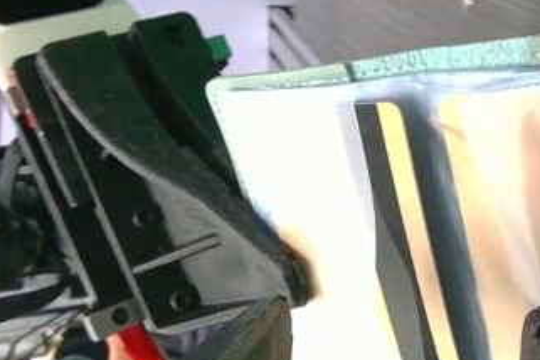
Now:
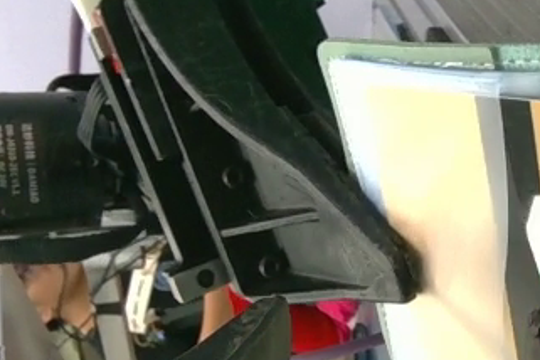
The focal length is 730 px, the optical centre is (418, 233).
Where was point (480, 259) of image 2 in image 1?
[355, 255]
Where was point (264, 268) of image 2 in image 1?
[176, 302]
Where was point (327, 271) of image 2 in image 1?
[230, 293]
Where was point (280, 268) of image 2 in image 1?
[190, 301]
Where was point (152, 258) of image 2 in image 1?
[54, 345]
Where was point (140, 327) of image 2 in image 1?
out of view
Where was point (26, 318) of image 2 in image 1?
out of view
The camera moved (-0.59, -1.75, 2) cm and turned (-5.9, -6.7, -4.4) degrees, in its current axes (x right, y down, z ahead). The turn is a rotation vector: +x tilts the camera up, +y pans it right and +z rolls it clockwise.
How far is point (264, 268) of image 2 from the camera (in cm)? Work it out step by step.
Match in image 1: (176, 302)
Lens distortion: small
With the camera's turn undone = (176, 302) rotated by (5.9, 6.7, 4.4) degrees = (267, 211)
Disparity in y = 211 - 268 = -57 px
Pixels from centre = 211 - 233 = -22 px
Depth = (focal length · move down - pixels from centre · move ahead) / disparity = (730 · (-1.75) - (-22) · 2) / (-57) = (-1277.5 - (-44)) / (-57) = -1233.5 / (-57) = 21.6 cm
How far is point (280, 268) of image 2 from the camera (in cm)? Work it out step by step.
Match in image 1: (190, 301)
Lens distortion: small
With the camera's turn undone = (190, 301) rotated by (5.9, 6.7, 4.4) degrees = (280, 211)
Disparity in y = 211 - 268 = -57 px
Pixels from centre = 211 - 233 = -22 px
Depth = (focal length · move down - pixels from centre · move ahead) / disparity = (730 · (-1.75) - (-22) · 2) / (-57) = (-1277.5 - (-44)) / (-57) = -1233.5 / (-57) = 21.6 cm
